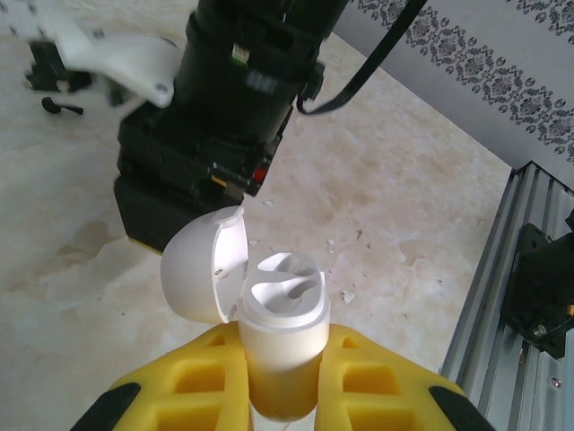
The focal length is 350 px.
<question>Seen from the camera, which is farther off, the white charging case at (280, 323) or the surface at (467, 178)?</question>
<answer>The surface at (467, 178)</answer>
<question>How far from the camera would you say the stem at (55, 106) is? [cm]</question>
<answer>31.3cm</answer>
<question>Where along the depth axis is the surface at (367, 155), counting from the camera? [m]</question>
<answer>0.462m</answer>
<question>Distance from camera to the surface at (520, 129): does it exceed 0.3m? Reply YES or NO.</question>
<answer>YES</answer>
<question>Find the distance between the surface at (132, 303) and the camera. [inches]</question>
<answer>9.7in</answer>
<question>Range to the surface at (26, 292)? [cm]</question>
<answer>22.6cm</answer>
